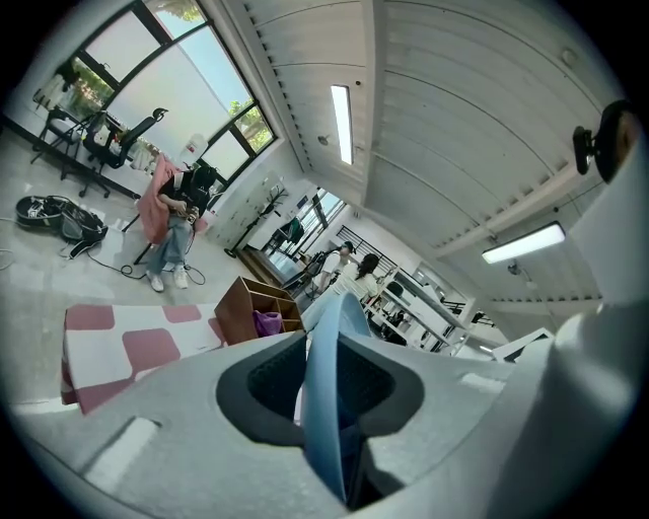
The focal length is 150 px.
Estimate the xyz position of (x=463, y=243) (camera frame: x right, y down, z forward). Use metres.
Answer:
(2.276, -0.213, 1.911)

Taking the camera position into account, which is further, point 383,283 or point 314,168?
point 314,168

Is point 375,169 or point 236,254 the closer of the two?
point 375,169

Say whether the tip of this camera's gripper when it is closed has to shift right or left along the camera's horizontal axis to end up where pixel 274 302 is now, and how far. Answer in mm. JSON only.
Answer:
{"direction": "left", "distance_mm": 126}

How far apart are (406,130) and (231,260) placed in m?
3.393

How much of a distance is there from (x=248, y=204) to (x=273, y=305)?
287.7 cm

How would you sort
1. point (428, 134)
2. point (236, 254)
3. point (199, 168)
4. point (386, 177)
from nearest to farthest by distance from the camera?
point (199, 168), point (428, 134), point (386, 177), point (236, 254)

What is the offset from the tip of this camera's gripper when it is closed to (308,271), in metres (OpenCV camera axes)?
(-0.183, 0.157, 2.174)

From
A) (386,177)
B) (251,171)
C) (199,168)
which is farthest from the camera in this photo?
(251,171)

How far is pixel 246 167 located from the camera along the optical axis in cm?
278.8

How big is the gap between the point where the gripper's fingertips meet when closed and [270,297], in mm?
285

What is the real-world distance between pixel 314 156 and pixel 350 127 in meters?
1.963

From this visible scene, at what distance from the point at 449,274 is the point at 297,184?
443.4 centimetres

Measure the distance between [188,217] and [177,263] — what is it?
39.9 cm

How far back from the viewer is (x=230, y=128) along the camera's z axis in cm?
204.9

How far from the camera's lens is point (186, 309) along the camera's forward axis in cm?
25.3

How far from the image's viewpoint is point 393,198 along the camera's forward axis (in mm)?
2653

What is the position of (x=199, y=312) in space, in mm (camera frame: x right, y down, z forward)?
(-268, 124, 278)

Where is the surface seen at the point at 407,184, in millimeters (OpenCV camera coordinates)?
(1395, -1165, 2148)

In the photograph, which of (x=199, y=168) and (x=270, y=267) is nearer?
(x=199, y=168)

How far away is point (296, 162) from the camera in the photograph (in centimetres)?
350.0

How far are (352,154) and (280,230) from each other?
119.02 inches

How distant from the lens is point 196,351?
7.80 inches

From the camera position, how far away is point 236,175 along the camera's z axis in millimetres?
2772

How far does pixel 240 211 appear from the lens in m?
2.668

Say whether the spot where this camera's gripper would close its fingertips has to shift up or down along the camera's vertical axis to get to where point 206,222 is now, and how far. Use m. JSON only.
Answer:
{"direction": "up", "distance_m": 0.435}

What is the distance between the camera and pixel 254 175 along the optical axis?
268.7 centimetres
